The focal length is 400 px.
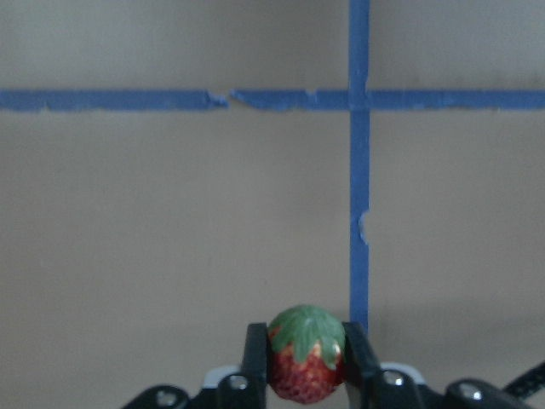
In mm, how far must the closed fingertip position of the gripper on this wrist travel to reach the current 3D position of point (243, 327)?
50

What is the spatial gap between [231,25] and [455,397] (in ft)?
0.558

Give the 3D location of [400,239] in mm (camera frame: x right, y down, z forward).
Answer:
(65, 18, 203)

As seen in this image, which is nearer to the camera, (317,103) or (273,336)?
(273,336)

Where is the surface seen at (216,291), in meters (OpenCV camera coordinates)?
(-0.029, 0.043, 0.199)

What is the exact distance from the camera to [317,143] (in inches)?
7.64

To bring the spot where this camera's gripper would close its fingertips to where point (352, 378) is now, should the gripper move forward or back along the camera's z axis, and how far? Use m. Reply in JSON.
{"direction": "back", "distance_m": 0.030}

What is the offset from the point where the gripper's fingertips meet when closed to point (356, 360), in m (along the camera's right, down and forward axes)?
(0.015, -0.008, -0.033)

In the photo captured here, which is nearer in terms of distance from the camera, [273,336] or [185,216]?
[273,336]

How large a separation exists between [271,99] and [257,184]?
41 mm

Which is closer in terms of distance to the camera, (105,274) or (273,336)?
(273,336)

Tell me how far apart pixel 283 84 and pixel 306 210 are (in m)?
0.062

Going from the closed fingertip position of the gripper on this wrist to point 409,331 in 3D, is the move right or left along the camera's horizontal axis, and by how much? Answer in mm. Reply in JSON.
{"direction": "right", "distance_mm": 60}

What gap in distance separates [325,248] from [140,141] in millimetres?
104

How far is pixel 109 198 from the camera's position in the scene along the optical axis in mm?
189

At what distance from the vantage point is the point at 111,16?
0.179 metres

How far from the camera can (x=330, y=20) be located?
18.7 cm

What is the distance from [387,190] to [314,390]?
0.106m

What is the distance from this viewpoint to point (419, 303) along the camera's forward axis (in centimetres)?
20.9

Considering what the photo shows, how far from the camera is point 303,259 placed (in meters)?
0.201

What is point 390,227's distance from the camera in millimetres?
202

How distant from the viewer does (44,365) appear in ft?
0.645

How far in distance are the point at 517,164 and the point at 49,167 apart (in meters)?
0.232

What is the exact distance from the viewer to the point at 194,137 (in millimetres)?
189

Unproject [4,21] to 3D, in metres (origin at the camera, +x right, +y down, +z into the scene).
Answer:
(-0.121, -0.083, 0.176)
